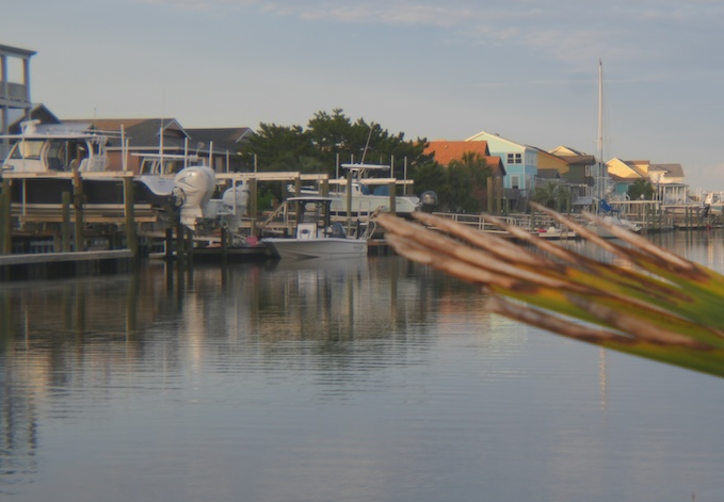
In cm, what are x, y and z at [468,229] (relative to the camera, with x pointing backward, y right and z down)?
(-170, 13, -3)

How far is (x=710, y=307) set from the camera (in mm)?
1361

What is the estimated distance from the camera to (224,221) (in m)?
50.8

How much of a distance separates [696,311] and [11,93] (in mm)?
61901

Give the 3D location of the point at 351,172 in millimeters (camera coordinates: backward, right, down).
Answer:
(-67013, -523, -3857)

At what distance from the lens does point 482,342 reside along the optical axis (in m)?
21.5

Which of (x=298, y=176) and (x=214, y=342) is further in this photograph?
(x=298, y=176)

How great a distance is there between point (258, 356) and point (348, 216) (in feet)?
128

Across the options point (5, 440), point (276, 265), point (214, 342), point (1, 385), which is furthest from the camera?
point (276, 265)

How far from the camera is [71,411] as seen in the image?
44.3ft

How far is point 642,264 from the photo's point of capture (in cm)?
155

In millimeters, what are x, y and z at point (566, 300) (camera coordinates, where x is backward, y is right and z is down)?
(-1315, 195, 47)

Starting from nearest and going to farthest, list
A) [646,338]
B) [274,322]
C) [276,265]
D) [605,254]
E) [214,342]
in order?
[646,338] < [214,342] < [274,322] < [276,265] < [605,254]

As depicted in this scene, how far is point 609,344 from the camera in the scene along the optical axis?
4.43 ft

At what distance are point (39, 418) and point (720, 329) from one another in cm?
1237

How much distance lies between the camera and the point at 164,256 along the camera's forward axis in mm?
48305

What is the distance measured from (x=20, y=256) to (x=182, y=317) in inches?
458

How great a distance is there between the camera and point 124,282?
36.9 metres

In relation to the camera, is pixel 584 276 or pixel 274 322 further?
pixel 274 322

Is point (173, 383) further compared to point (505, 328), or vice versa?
point (505, 328)

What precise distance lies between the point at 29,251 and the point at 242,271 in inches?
303

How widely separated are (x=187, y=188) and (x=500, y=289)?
46063 millimetres

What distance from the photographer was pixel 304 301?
3030 cm
